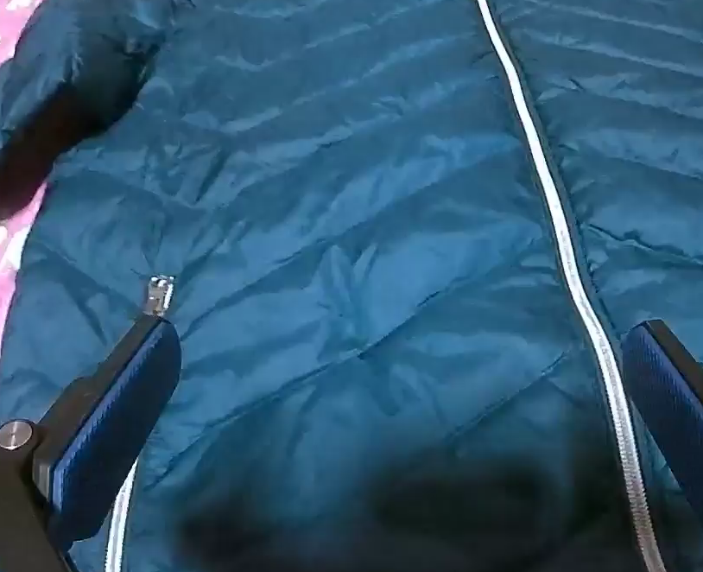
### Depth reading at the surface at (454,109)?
0.290 m.

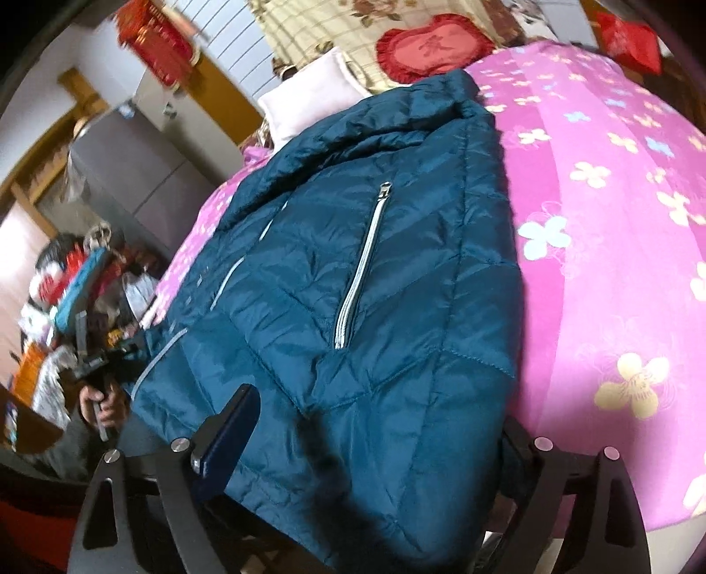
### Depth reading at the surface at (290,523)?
0.106 m.

